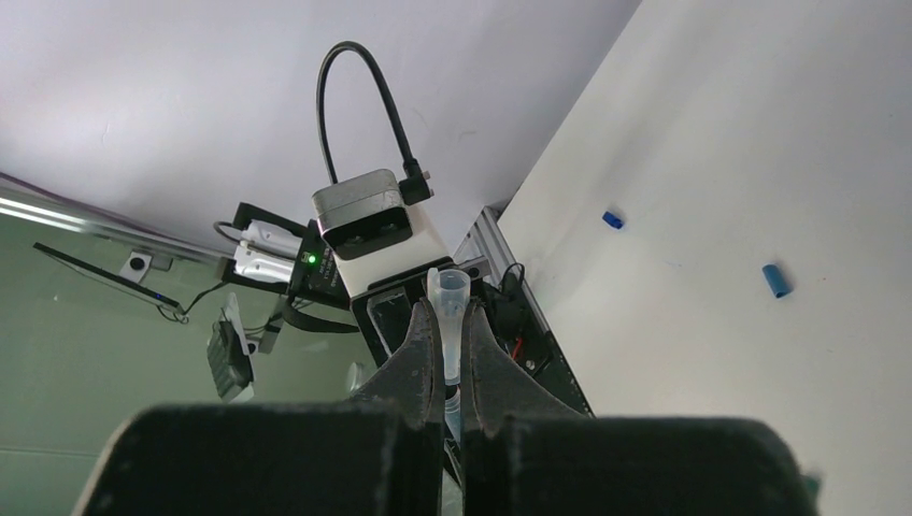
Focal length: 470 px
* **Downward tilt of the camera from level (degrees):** 25°
